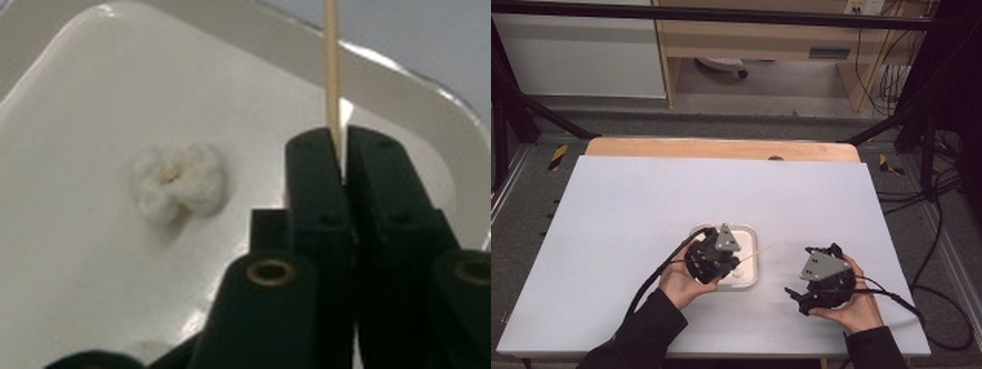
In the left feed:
### The spot at pixel <142, 22>: how much farther than the spot at pixel <421, 302>?
11.1 cm

### Which of these two is further from the camera: the spot at pixel <348, 112>, the spot at pixel <367, 323>?
The spot at pixel <348, 112>

### What is the depth value of the spot at pixel <286, 74>?
17.4 cm

### Give the depth of the spot at pixel <45, 33> relative to the camera.
18.4 cm

### Using depth, how far is the spot at pixel <421, 302> from the spot at pixel <367, 323>?
0.9 cm

### If I drew a straight line from the spot at pixel <286, 74> to the spot at pixel <142, 22>, how long would it be?
5.0 cm

### How far is the spot at pixel <45, 33> from the spot at pixel <348, 112>?
9.7 cm

### Tell me the distance between the camera and the spot at pixel <150, 129>.
17.4 cm

